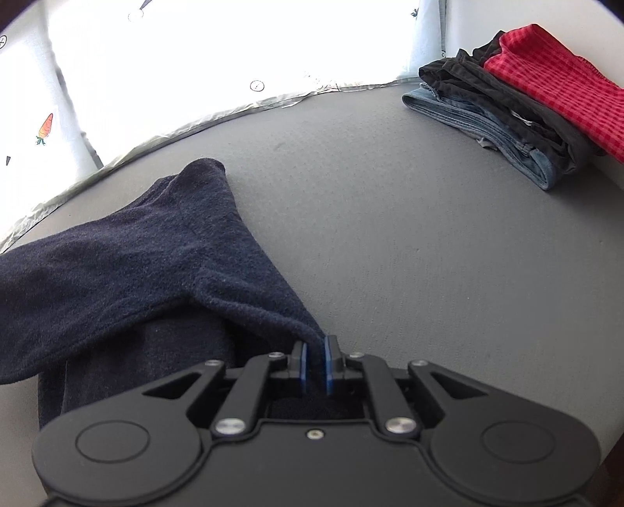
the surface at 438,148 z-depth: 38.9 centimetres
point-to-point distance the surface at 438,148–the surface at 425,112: 13.5 centimetres
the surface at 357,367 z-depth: 9.9 centimetres
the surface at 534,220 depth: 28.2 centimetres
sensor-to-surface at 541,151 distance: 29.4 centimetres
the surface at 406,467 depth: 4.3 centimetres
